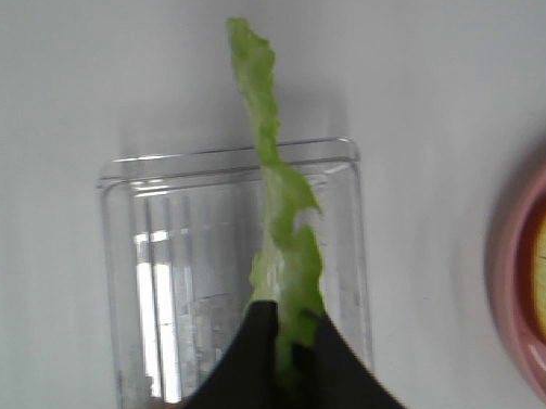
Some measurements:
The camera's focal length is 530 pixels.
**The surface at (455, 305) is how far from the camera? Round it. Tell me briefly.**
34 cm.

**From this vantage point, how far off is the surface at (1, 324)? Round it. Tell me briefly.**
Somewhere near 31 cm.

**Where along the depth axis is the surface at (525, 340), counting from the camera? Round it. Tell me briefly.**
33 cm.

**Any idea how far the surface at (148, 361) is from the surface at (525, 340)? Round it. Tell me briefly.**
Roughly 23 cm in a straight line.

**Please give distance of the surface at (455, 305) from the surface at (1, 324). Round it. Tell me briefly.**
27 cm or so.

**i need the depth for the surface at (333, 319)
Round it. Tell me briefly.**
About 33 cm.

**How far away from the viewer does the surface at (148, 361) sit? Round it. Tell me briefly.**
The depth is 32 cm.

